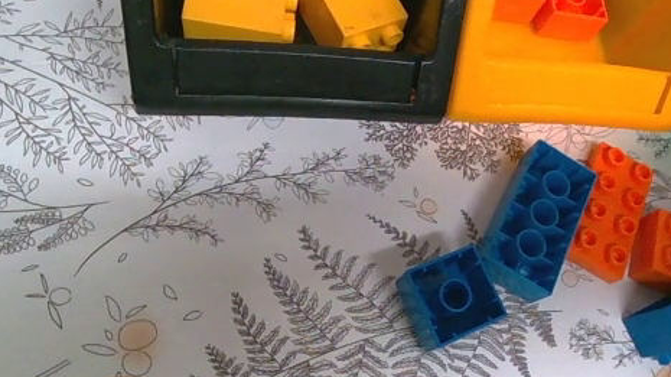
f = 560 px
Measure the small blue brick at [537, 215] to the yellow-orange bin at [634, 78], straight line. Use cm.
7.7 cm
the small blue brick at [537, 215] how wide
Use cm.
3.4 cm
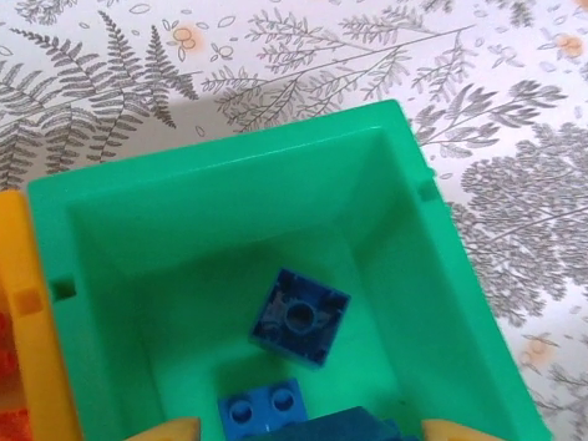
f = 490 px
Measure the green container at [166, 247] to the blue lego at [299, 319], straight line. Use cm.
6.0 cm
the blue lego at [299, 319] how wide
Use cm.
3.0 cm
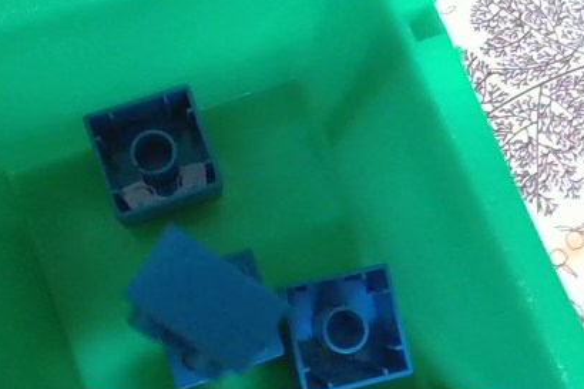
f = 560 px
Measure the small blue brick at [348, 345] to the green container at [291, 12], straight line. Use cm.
9.0 cm
